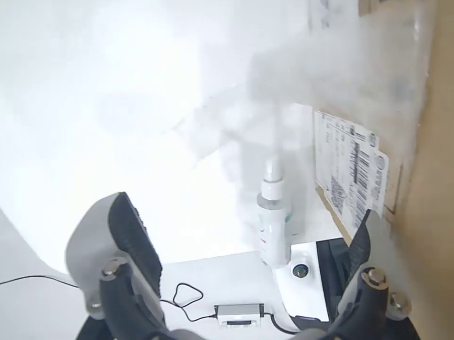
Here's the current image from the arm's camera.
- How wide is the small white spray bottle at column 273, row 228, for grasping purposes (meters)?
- That'd be about 0.037 meters.
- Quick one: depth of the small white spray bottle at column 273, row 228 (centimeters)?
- About 25.4 centimeters.
